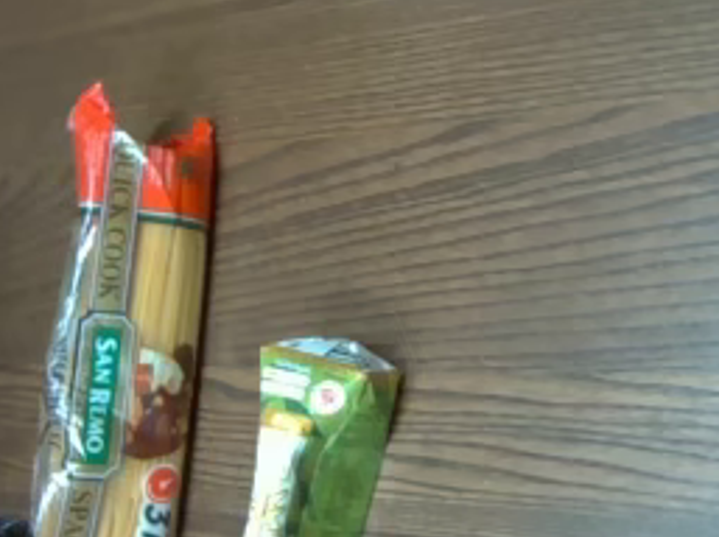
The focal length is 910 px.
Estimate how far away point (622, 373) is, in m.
0.383
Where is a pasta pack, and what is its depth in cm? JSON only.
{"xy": [121, 376], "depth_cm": 44.0}
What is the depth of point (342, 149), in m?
0.468
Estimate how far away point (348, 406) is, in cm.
38.2
